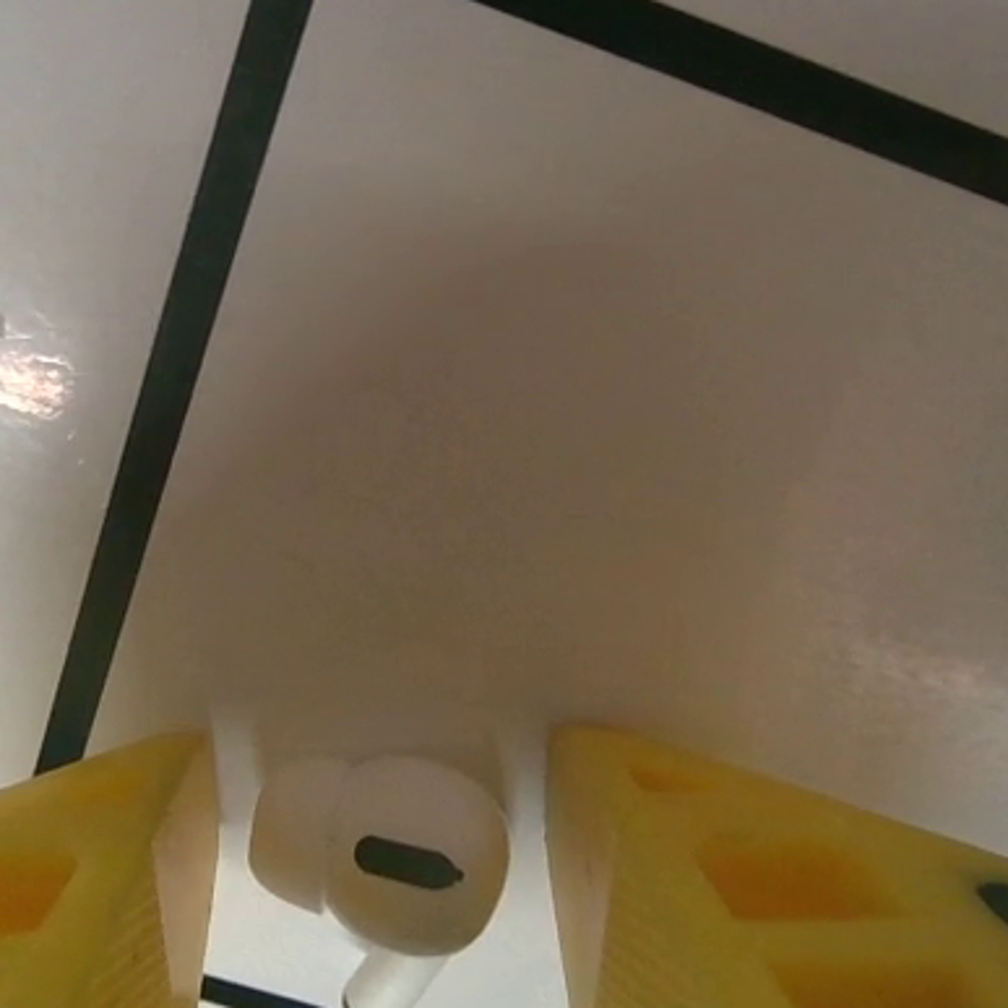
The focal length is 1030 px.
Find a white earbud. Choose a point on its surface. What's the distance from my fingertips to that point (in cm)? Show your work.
Where the fingertips would meet: at (381, 783), depth ≈ 9.3 cm
White earbud: at (386, 858), depth ≈ 8.3 cm
Ahead = object depth - fingertip depth = 8.3 - 9.3 = -1.0 cm
Right of the fingertips ≈ 0.0 cm
Down from the fingertips ≈ 0.2 cm
Distance = √(ahead² + right² + down²) = √((-1.0)² + 0.0² + 0.2²) = 1.0 cm
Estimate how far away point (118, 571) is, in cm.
8.6
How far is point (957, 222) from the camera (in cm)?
7.1
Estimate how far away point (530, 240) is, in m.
0.07
